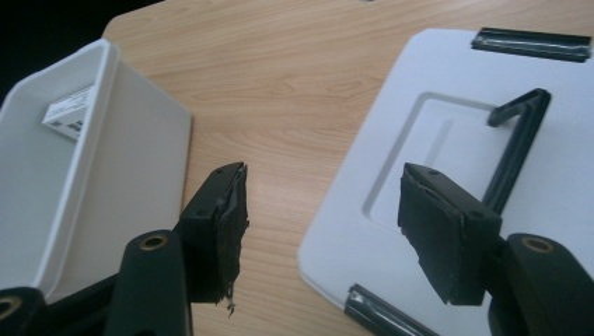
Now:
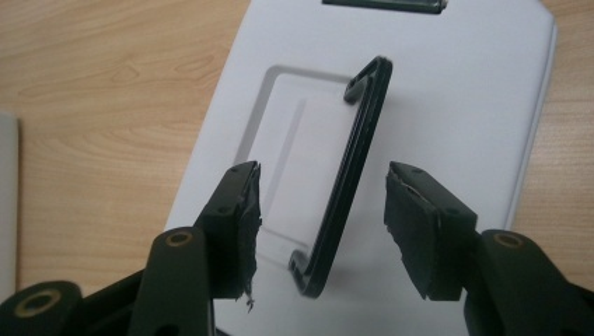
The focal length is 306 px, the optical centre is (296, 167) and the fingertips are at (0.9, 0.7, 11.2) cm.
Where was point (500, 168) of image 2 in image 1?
out of view
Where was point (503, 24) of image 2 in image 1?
out of view
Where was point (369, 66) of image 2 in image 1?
[525, 96]
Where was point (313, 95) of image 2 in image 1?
[458, 118]
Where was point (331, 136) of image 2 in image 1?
[474, 150]
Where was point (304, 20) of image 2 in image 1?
[456, 59]
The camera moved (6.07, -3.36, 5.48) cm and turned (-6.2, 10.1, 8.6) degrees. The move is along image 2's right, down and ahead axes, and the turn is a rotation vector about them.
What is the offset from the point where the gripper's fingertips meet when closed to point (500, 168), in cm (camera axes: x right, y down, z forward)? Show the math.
Match in image 1: out of view, so can't triangulate
Estimated depth ≈ 14.1 cm
Right of the camera = (x - centre x) · depth / focal length = (500 - 296) · 14.1 / 306 = 9.4 cm
Down from the camera = (y - centre y) · depth / focal length = (168 - 167) · 14.1 / 306 = 0.0 cm
Offset = (right, down, depth) - fingertips = (9.4, 0.0, 14.1) - (0.9, 0.7, 11.2) = (8.5, -0.7, 2.9) cm
Would the fingertips close on that exact spot? no
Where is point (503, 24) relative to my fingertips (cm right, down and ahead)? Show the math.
Match in image 1: out of view, so can't triangulate
Estimated depth ≈ 15.2 cm
Right of the camera ≈ 10.4 cm
Down from the camera ≈ -7.2 cm
Offset = (right, down, depth) - fingertips = (10.4, -7.2, 15.2) - (0.9, 0.7, 11.2) = (9.5, -7.9, 4.0) cm
Would the fingertips close on that exact spot? no
